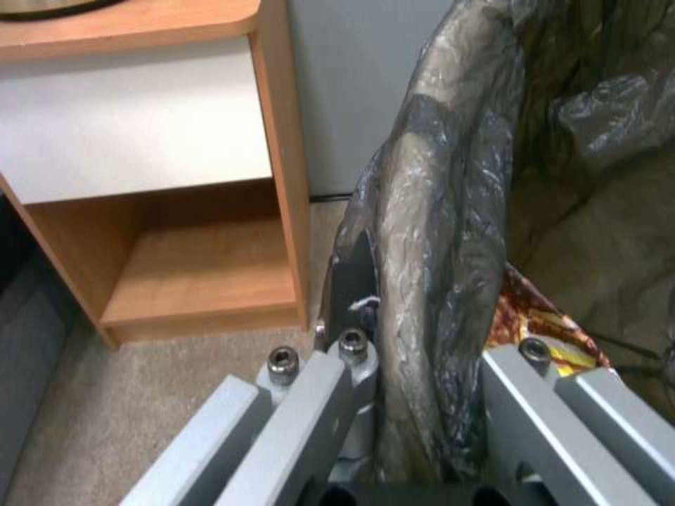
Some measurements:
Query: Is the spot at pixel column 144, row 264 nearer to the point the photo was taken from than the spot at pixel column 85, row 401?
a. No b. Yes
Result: a
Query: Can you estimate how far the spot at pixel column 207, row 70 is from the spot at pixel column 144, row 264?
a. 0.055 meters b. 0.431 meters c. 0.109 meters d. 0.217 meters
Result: b
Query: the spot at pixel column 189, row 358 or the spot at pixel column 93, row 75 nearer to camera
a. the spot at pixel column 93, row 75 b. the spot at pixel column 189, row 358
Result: a
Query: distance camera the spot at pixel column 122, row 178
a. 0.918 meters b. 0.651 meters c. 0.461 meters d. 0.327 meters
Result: c
